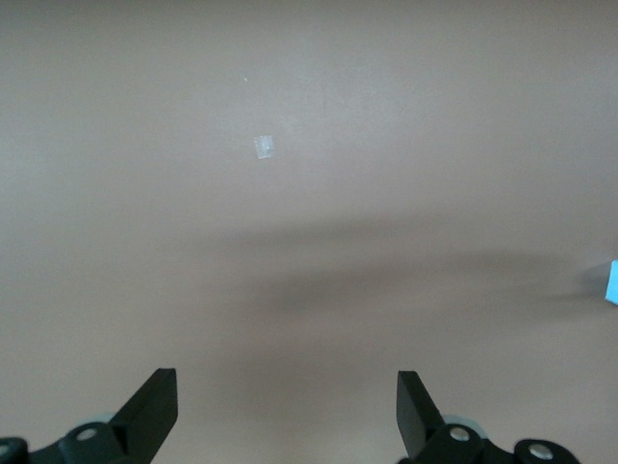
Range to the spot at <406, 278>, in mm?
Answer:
579 millimeters.
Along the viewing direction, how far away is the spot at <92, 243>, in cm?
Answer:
57.6 centimeters.
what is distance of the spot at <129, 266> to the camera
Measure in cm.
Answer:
58.3 centimeters.
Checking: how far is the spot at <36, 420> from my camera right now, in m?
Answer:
0.649 meters.
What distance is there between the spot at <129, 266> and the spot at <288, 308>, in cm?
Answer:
25.7 centimeters.
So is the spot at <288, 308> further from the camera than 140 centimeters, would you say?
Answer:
No.
